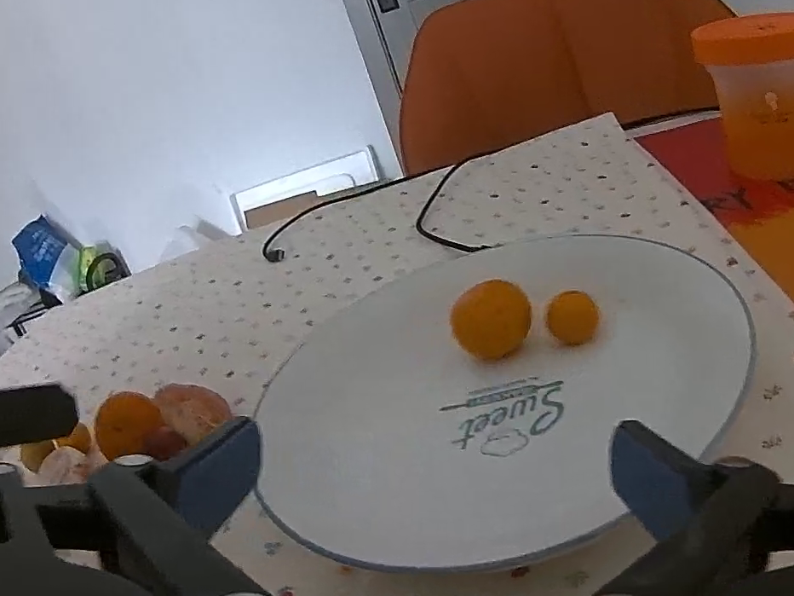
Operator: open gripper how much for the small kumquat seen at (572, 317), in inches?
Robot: ~1.0 in
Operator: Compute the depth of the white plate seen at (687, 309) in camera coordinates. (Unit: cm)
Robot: ~25.8 cm
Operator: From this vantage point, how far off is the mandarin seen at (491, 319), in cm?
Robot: ~29.7 cm
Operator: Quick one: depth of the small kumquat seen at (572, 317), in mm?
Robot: ~292 mm
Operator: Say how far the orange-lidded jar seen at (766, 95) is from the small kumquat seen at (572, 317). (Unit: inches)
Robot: ~9.1 in
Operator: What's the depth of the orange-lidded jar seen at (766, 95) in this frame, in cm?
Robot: ~37.9 cm
